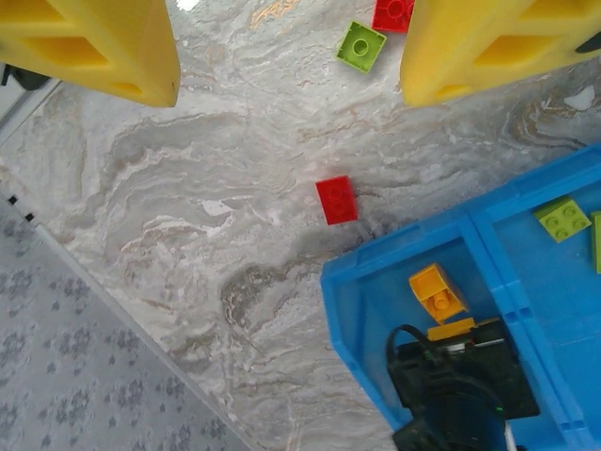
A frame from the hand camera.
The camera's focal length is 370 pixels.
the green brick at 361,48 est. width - 3.2 cm
